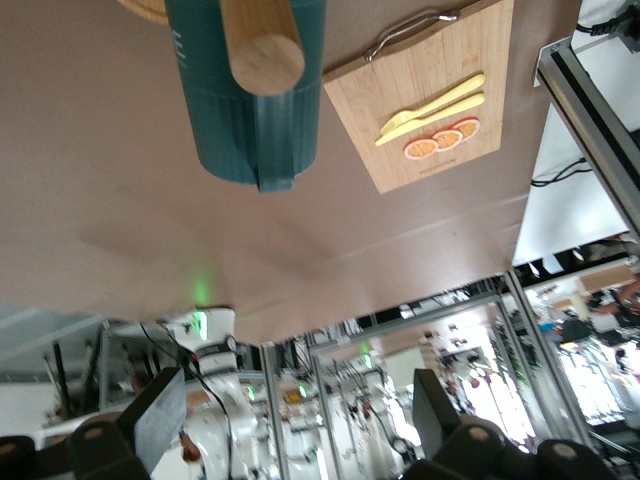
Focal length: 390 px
**Question:** Is it the spot at pixel <61, 152> or the cup at pixel <251, 120> that's farther from the camera?
**Answer:** The spot at pixel <61, 152>

**Question:** Under 1800 mm from the camera, the spot at pixel <477, 235>? Reply YES or NO.
**Answer:** YES

**Question:** Please report the distance between the lens and the spot at pixel <524, 212>.
**Answer:** 1083 mm

